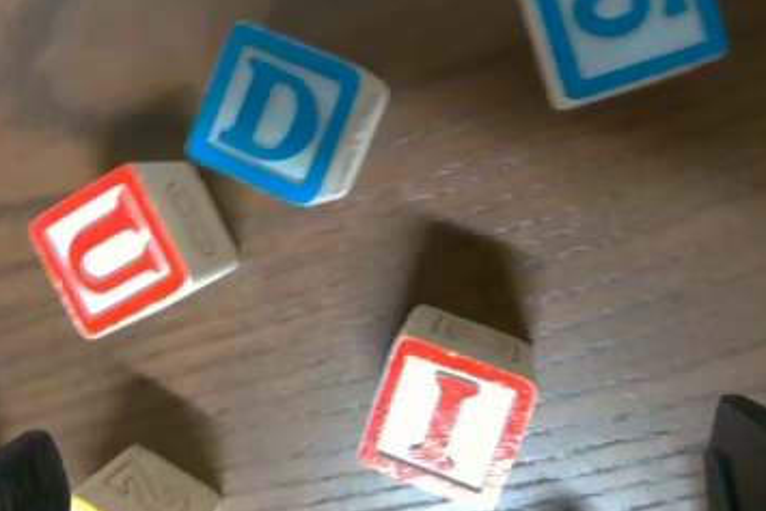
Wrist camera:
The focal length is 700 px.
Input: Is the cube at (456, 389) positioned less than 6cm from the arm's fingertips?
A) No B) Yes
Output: B
